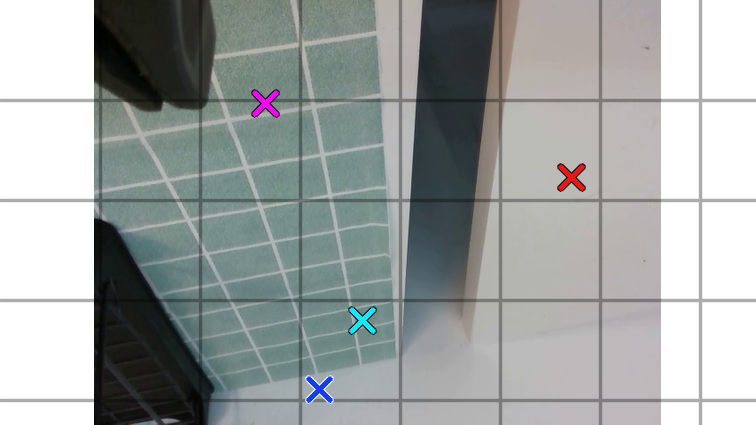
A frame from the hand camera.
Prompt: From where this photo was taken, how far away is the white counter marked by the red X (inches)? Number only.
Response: 16.8

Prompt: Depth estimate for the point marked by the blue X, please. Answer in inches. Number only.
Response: 23.5

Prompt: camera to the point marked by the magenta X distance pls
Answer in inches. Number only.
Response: 13.2

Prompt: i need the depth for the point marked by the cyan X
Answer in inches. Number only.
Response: 21.7

